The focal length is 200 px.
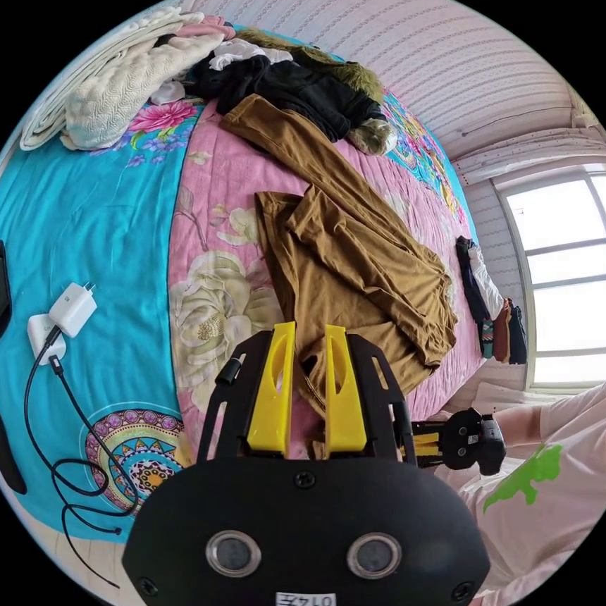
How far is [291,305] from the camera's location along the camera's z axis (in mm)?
258

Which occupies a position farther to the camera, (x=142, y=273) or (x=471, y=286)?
(x=471, y=286)

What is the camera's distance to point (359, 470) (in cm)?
4.2

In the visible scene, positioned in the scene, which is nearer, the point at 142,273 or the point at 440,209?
the point at 142,273

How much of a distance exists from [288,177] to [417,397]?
56.0 cm

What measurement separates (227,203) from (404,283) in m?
0.395

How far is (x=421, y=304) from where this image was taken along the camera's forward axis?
458mm

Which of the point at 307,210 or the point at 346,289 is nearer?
the point at 307,210

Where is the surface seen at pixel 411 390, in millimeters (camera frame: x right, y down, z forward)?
(240, 190, 369)

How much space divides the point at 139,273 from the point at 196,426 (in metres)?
0.186

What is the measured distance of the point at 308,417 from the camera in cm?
24.6

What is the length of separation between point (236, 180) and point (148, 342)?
247mm

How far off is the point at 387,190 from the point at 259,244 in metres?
0.419

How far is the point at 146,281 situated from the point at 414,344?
0.479 metres

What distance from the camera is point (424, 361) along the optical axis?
397 mm

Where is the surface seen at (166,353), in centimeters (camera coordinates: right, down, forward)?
(-15.2, 5.2, 18.5)

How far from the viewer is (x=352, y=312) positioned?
330mm

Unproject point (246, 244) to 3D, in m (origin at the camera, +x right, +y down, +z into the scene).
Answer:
(-0.075, -0.080, 0.256)

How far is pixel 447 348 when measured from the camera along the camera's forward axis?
0.502 metres

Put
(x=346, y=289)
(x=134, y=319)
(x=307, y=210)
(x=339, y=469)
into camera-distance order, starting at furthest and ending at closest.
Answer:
1. (x=346, y=289)
2. (x=307, y=210)
3. (x=134, y=319)
4. (x=339, y=469)

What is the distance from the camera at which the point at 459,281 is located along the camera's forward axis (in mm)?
707

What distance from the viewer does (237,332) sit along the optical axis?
0.230 m

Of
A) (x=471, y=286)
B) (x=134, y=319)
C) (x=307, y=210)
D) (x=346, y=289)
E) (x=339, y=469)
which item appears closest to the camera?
(x=339, y=469)
